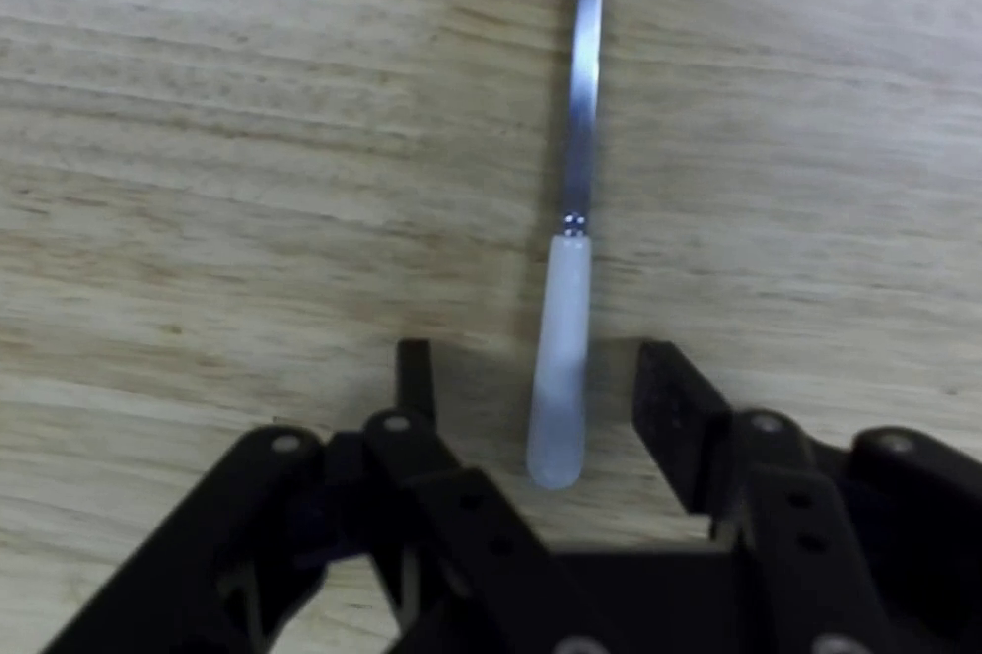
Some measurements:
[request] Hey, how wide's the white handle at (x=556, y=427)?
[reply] 11mm
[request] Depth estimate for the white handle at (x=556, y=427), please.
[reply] 166mm
